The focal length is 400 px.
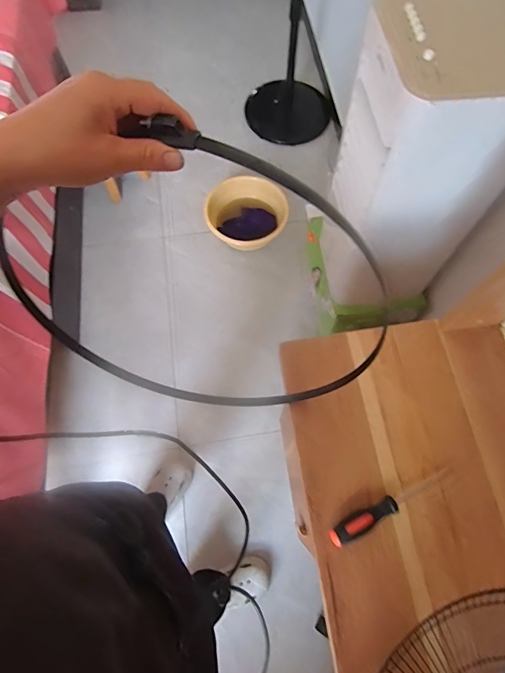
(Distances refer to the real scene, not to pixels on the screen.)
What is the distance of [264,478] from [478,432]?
76.0 cm

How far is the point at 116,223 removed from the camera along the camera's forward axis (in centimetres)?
155.4

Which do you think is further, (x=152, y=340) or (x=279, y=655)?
(x=152, y=340)

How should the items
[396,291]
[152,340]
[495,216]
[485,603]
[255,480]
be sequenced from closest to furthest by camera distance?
[485,603] → [495,216] → [396,291] → [255,480] → [152,340]

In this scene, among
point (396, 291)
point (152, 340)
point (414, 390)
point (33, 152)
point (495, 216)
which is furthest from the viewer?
point (152, 340)

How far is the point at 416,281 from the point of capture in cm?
100.4

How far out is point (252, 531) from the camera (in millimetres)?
1234

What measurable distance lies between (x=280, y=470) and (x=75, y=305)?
2.976ft

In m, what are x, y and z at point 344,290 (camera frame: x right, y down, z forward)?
(0.258, -0.129, 1.102)

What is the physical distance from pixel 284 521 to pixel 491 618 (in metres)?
0.762

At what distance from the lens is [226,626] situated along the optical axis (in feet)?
3.524

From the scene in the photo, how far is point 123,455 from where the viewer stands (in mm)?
1293

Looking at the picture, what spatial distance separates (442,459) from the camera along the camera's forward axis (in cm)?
57.8

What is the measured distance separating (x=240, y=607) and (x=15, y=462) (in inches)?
26.81

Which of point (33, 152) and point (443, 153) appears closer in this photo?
point (33, 152)

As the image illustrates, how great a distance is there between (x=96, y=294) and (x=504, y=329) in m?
1.312

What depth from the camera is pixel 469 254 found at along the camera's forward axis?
885 millimetres

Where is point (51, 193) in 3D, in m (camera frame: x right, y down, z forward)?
(-0.635, -0.457, 1.333)

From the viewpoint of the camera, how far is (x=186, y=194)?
5.229ft

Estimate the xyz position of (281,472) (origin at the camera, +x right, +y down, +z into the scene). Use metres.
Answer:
(0.093, 0.418, 1.245)

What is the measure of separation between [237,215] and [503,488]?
1.259 meters

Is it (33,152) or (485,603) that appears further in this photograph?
(485,603)

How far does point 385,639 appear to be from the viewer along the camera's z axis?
50.0cm
